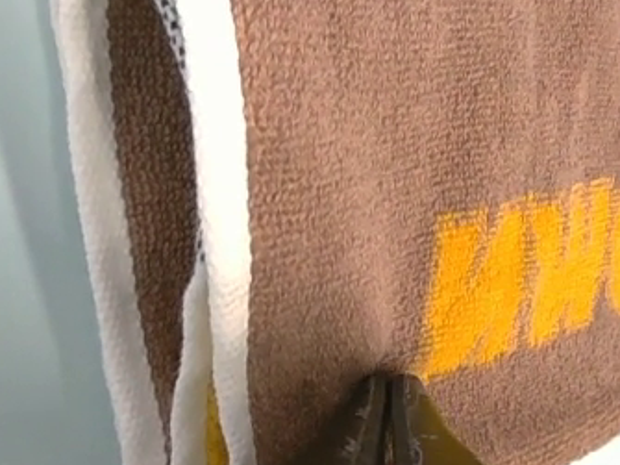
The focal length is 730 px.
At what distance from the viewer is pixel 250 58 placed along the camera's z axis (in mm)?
106

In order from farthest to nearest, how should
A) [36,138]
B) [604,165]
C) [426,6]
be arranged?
[604,165], [426,6], [36,138]

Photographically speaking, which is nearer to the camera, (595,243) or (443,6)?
(443,6)

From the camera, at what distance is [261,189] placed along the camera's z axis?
10.9cm

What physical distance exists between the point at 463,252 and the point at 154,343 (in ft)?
0.219

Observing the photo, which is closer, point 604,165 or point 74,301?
point 74,301

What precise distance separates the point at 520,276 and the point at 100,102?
99 millimetres

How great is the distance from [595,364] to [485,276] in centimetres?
5.9

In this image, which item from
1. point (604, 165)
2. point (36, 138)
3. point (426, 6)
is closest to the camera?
point (36, 138)

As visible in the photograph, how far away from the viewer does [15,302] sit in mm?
107

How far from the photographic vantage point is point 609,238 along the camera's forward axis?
7.25 inches

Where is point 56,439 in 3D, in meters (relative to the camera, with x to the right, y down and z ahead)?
(-0.039, 0.031, 0.111)

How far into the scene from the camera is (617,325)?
19.5 cm

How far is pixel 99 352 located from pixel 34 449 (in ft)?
0.055

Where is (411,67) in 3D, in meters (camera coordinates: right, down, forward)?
(0.018, -0.030, 0.132)

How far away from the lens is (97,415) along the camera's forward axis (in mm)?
115

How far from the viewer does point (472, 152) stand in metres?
0.145

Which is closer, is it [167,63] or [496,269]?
[167,63]

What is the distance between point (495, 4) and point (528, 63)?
0.053 feet

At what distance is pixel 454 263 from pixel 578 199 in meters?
0.045

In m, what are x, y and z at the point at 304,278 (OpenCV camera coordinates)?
(-0.001, 0.007, 0.117)

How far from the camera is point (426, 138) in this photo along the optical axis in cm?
13.7

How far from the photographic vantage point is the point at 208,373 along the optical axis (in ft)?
0.373
